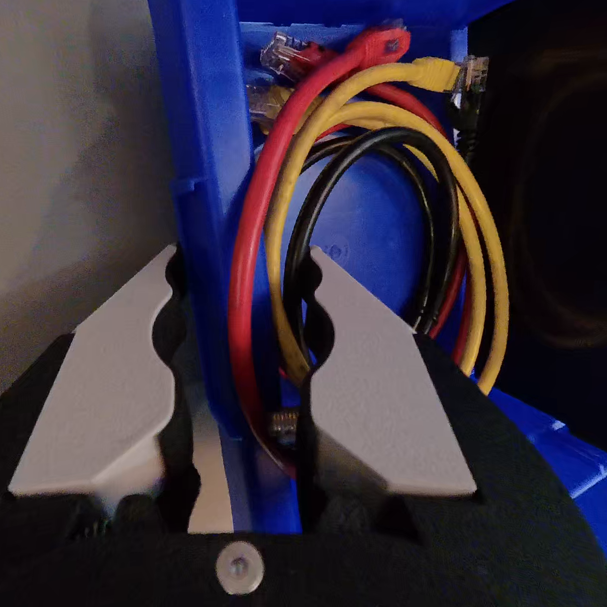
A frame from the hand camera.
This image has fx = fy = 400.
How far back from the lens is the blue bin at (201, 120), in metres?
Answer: 0.094 m
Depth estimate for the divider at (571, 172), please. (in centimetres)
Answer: 17.3 cm
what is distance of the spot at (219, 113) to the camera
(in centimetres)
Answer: 9.7 cm
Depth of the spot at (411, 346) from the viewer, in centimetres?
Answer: 9.4 cm
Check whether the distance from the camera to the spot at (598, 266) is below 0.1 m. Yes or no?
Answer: no
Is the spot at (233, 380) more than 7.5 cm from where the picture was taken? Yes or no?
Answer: yes
